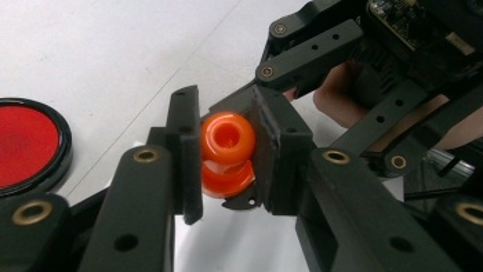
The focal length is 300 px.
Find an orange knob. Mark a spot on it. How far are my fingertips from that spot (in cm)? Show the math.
Where the fingertips would meet: pixel (217, 128), depth ≈ 10.8 cm
Orange knob: pixel (227, 136), depth ≈ 10.6 cm
Forward = object depth - fingertip depth = 10.6 - 10.8 = -0.2 cm
Right of the fingertips ≈ 0.3 cm
Down from the fingertips ≈ 0.3 cm
Straight-line distance = √(forward² + right² + down²) = √((-0.2)² + 0.3² + 0.3²) = 0.5 cm
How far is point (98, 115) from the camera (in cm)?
20.3
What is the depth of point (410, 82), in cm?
11.9
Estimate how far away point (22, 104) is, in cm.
17.9
